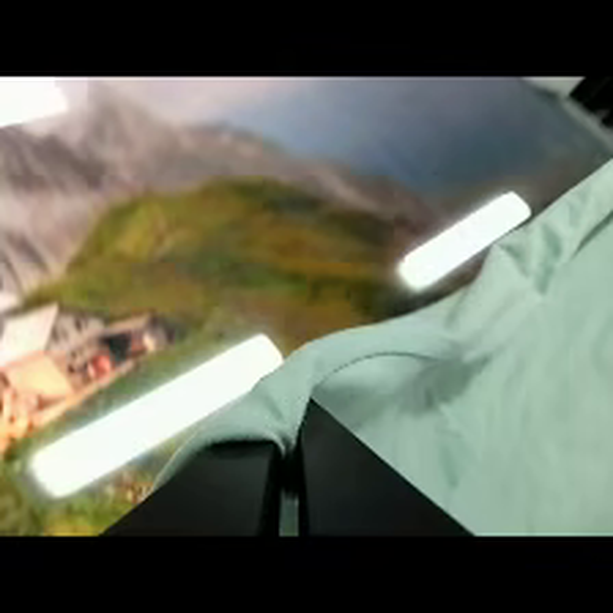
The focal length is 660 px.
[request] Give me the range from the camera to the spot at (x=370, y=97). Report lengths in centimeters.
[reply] 96 centimeters.
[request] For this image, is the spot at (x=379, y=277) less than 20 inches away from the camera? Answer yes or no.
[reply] No.
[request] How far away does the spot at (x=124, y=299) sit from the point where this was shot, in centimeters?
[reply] 66 centimeters.
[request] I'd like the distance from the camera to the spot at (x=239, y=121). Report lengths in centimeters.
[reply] 84 centimeters.
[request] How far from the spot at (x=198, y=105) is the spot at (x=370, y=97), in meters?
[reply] 0.27 meters.
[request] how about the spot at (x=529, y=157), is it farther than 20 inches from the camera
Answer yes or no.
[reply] Yes.
